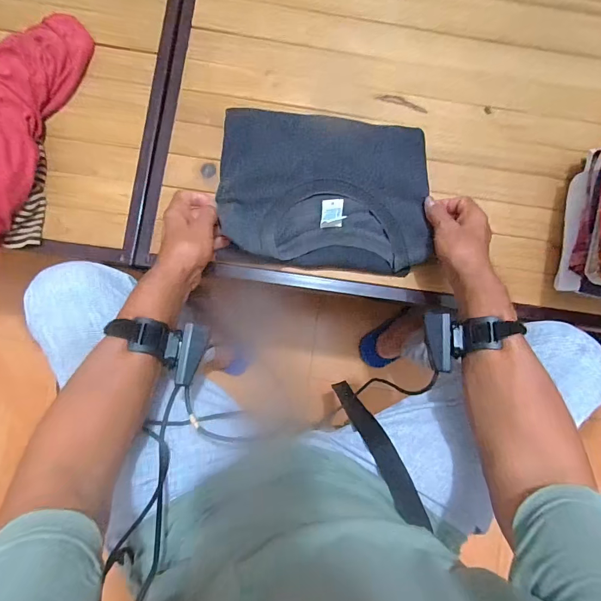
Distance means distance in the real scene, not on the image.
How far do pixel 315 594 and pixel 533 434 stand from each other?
24.0cm

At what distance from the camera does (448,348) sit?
436mm

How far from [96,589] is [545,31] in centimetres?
92.1

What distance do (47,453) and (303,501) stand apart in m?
0.242

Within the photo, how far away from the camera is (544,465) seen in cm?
33.9

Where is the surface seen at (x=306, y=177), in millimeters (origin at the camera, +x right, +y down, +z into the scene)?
(8, -172, 523)

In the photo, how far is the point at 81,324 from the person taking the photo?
17.34 inches

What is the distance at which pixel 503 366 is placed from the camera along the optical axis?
385 mm

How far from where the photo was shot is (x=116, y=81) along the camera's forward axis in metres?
0.562

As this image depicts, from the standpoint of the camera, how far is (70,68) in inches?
21.23

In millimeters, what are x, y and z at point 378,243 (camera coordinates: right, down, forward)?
(110, -81, 527)

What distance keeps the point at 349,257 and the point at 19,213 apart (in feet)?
1.490

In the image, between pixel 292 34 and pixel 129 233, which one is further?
pixel 292 34

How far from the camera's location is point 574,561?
0.257 metres

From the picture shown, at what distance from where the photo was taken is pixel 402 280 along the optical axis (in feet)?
1.790

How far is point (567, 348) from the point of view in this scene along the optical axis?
461 millimetres

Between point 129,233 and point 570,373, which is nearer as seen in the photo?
point 570,373

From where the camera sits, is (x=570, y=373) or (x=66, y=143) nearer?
(x=570, y=373)

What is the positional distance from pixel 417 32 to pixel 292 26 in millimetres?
204

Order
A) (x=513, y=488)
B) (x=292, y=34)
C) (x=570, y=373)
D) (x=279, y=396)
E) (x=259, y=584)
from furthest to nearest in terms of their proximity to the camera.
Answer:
1. (x=279, y=396)
2. (x=292, y=34)
3. (x=570, y=373)
4. (x=513, y=488)
5. (x=259, y=584)

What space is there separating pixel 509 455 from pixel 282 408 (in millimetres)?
591

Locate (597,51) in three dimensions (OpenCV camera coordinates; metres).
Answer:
(0.506, -0.424, 0.637)

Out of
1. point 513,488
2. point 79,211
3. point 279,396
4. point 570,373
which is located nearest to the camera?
point 513,488
